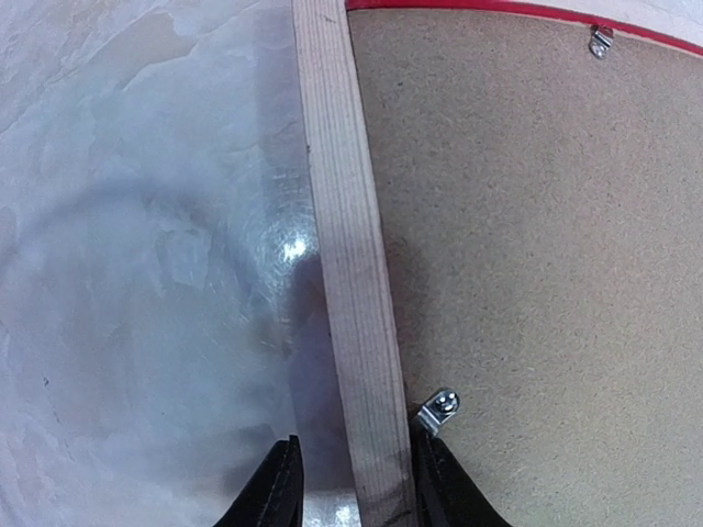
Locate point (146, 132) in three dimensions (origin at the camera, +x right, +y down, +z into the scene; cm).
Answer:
(-6.5, -4.2, 10.6)

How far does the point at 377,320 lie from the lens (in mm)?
90

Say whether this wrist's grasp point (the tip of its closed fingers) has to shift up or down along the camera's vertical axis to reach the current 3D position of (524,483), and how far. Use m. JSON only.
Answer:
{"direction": "down", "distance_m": 0.019}

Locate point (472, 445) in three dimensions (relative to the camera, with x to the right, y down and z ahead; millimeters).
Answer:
(35, 53, 101)

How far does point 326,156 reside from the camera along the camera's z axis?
91 millimetres

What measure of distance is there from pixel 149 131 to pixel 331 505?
0.13 metres

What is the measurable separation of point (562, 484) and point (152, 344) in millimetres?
138

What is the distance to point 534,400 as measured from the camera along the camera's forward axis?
0.10 meters

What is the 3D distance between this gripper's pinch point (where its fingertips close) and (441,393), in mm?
28

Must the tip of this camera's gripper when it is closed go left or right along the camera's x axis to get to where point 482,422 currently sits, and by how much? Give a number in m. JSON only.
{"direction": "right", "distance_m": 0.036}

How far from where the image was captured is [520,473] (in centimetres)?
10.1

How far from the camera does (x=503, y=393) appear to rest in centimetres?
10.2

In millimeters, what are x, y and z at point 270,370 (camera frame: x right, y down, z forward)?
(-23, 30, 105)

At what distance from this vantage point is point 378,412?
8.8cm

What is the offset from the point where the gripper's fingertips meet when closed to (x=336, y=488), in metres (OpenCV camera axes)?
(-0.006, 0.017, 0.010)

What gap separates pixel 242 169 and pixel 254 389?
0.207 ft

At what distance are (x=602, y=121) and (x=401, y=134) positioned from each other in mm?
72

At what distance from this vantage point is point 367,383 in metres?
0.09

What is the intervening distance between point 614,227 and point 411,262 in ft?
0.23

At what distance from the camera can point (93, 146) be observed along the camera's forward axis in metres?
0.10

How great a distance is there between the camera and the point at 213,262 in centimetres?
10.6

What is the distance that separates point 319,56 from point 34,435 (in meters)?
0.16
